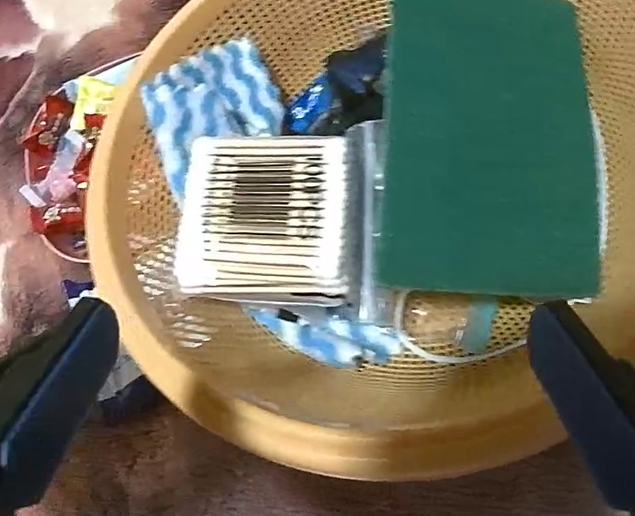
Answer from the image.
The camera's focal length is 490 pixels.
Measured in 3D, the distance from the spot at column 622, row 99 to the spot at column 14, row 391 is 26 centimeters.
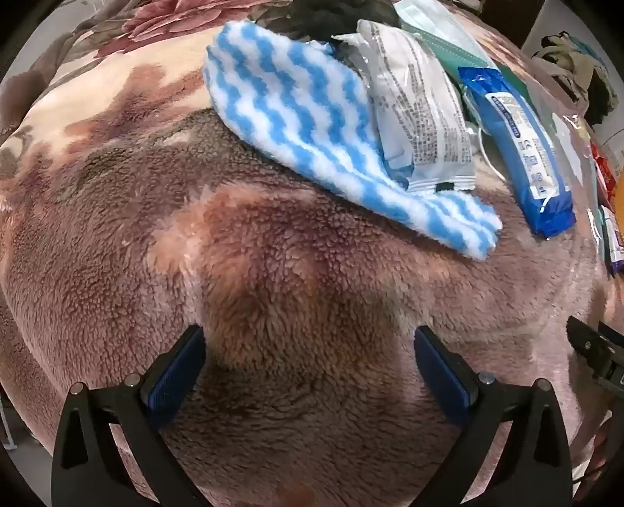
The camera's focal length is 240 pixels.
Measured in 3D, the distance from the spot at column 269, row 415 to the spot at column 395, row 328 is 5 centimeters.
